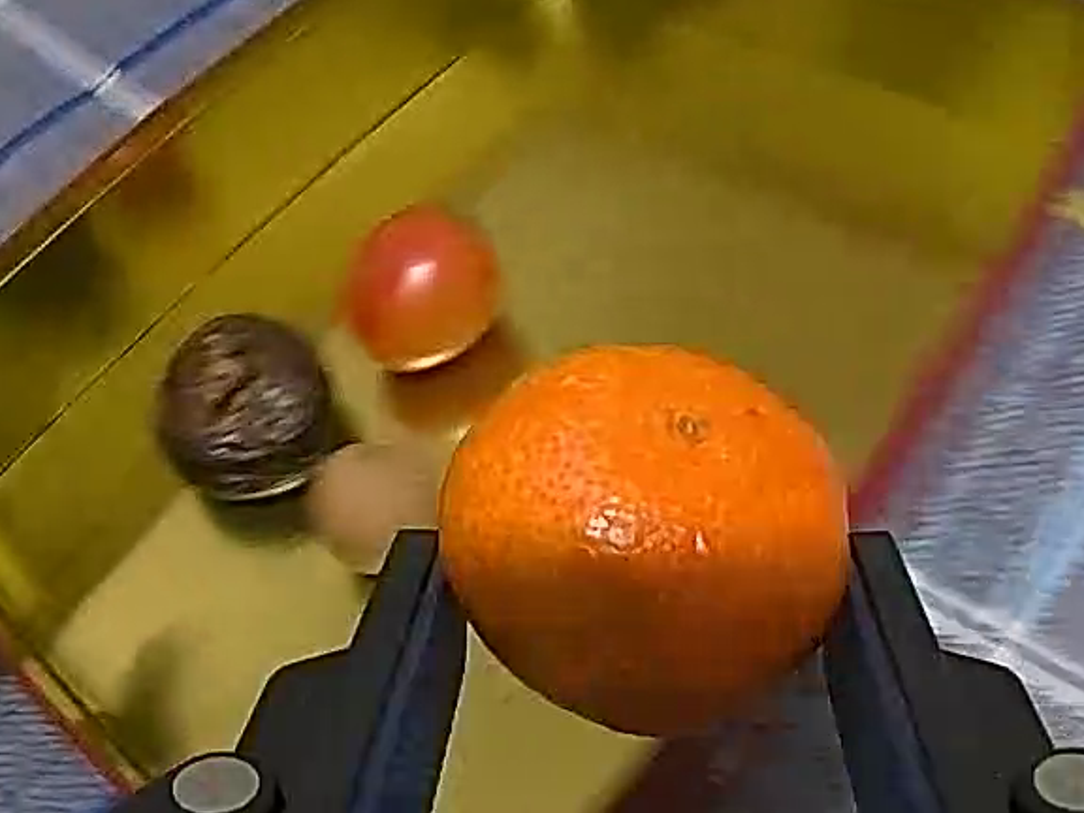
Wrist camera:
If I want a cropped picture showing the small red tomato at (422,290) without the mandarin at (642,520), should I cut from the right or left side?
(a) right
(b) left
a
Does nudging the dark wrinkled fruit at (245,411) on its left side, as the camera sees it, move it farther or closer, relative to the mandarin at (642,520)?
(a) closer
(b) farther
a
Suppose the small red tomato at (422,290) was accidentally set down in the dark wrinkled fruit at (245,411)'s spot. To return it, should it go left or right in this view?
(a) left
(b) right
b
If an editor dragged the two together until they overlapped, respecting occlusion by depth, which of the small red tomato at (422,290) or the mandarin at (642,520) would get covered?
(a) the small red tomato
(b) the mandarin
a
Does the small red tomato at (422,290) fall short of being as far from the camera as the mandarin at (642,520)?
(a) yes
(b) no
b
